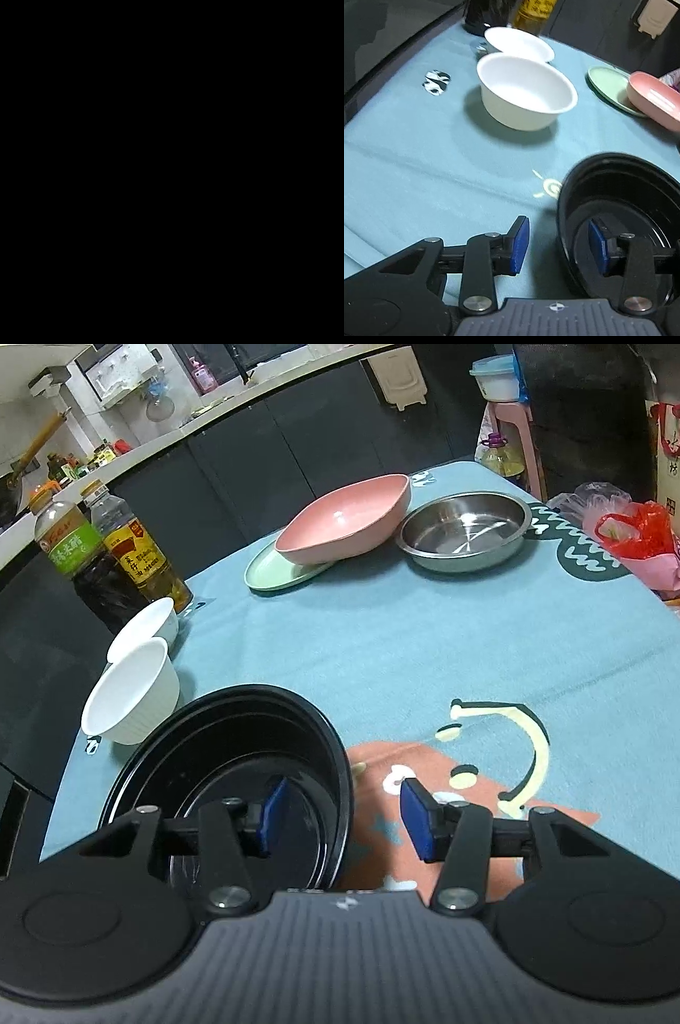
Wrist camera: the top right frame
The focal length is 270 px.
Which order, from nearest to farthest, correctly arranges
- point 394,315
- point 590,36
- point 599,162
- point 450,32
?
point 394,315, point 599,162, point 450,32, point 590,36

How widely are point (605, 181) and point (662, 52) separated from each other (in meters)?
1.79

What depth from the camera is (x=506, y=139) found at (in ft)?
0.94

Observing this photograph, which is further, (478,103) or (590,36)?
(590,36)

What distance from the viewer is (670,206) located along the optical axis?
24.1cm

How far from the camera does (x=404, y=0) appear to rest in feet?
1.43

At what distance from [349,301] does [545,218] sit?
0.19 meters

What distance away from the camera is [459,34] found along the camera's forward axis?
16.67 inches

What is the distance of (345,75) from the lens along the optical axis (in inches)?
14.16

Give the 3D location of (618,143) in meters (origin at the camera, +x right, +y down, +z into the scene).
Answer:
(0.142, -0.033, 0.347)

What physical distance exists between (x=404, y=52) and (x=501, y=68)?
1.200 feet

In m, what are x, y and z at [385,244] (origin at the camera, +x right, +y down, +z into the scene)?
(-0.093, 0.055, 0.178)

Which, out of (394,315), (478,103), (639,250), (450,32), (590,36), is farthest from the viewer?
(590,36)

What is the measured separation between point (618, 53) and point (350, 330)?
195.0cm

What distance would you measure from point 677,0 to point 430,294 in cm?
185.4

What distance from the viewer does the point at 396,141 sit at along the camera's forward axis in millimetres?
243

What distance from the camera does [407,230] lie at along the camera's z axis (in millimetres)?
191

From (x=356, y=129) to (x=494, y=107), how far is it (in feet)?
0.47

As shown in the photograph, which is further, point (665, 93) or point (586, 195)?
point (665, 93)

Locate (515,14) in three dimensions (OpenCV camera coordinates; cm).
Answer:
(-0.3, -26.4, 42.5)

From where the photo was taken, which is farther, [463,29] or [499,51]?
[463,29]

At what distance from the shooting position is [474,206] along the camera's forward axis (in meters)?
0.22

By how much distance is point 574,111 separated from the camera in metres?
0.36
